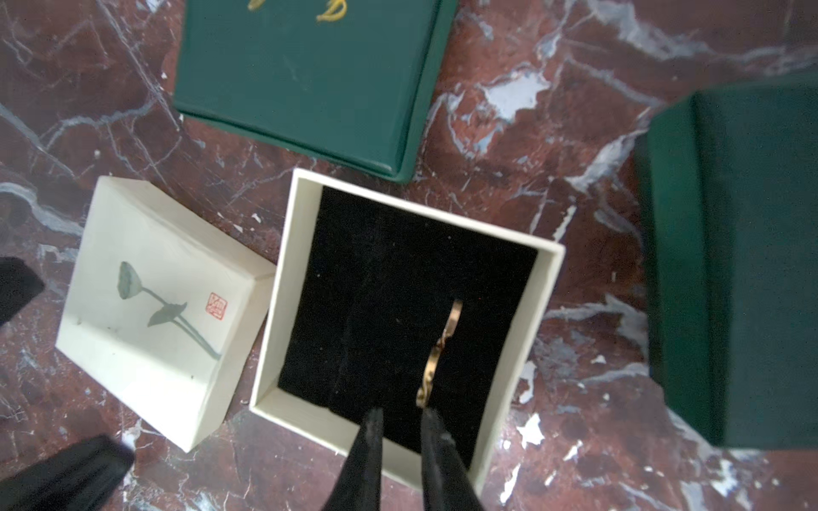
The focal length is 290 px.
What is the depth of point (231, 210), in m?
0.14
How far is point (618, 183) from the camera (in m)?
0.10
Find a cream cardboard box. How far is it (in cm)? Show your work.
Position in the image: (168, 291)
Opposite edges: (77, 258), (242, 366)
Size in pixels = sqrt((242 - 77)**2 + (366 - 258)**2) = 197 px
Real size ~ 9.1 cm
Distance from the camera = focal length * real size / size in pixels = 290 * 9.1 / 197 = 13.4 cm
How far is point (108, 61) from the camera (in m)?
0.15
